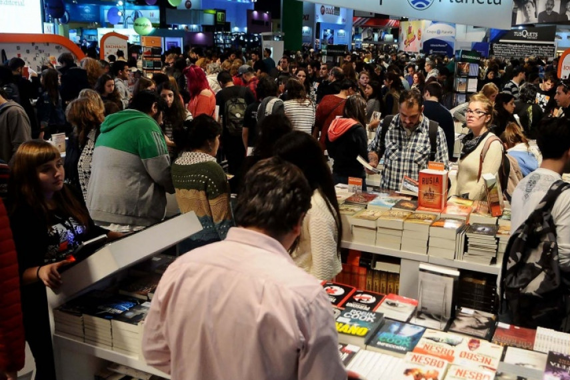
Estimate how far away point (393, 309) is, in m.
2.617
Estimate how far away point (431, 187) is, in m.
3.887
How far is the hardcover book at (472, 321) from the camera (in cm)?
249.8
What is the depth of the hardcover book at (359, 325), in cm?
238.1
